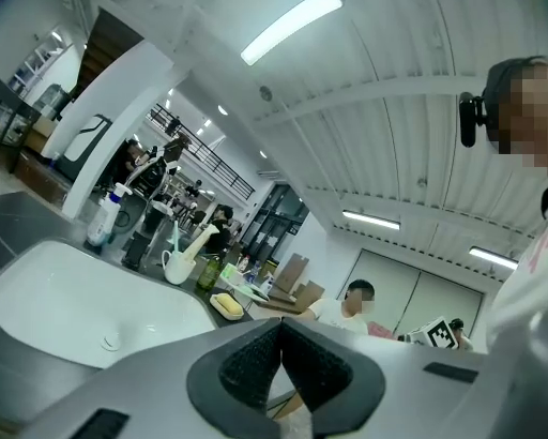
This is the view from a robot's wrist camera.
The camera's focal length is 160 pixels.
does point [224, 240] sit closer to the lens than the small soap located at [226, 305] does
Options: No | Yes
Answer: No
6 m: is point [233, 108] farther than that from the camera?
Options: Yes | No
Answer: No
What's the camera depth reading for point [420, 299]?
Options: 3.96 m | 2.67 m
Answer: 2.67 m
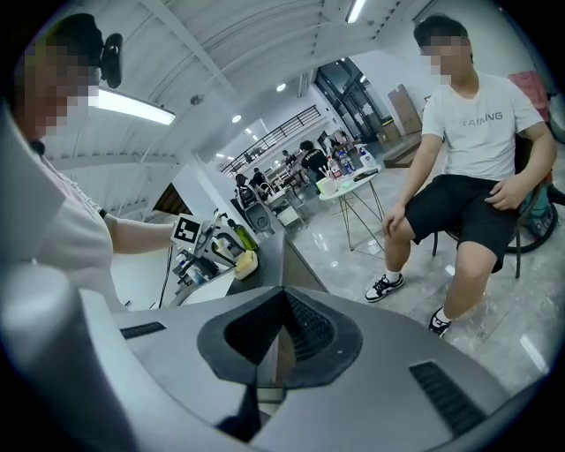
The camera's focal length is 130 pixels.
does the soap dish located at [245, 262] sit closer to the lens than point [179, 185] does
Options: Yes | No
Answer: Yes
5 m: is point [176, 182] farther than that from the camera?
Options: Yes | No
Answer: No
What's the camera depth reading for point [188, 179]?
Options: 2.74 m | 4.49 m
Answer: 2.74 m
